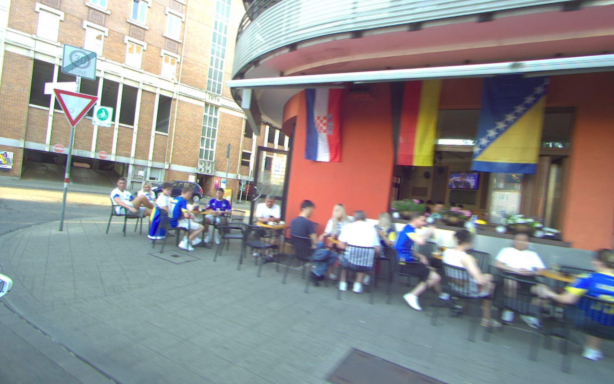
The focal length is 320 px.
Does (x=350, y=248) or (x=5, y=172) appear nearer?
(x=350, y=248)

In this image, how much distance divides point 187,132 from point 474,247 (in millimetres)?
27786

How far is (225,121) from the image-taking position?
29862 millimetres

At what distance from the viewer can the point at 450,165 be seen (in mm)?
14083

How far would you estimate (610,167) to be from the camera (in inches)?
183

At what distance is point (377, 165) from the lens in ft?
20.5

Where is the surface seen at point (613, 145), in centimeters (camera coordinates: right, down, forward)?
(450, -78, 466)

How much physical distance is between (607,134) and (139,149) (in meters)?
27.9

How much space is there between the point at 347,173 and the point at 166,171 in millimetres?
24233

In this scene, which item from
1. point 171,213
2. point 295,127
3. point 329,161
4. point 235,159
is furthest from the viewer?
point 235,159

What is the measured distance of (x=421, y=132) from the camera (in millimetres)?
5552

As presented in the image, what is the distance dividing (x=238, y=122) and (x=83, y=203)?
1941 cm

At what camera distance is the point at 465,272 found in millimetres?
3759

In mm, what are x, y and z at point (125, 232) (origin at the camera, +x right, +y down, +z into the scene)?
(-4309, 716, 7432)

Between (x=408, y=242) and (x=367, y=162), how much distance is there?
2.12m

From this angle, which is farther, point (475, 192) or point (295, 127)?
point (475, 192)

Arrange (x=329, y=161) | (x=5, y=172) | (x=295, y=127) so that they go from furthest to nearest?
(x=5, y=172) → (x=295, y=127) → (x=329, y=161)

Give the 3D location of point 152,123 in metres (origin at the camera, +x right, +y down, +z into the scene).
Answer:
(-12.91, -6.12, 26.12)

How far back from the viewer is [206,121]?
2897cm

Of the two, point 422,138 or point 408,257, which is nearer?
point 408,257

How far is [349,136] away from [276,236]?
2494 millimetres

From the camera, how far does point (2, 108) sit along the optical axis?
803 inches

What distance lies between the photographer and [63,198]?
1341 centimetres
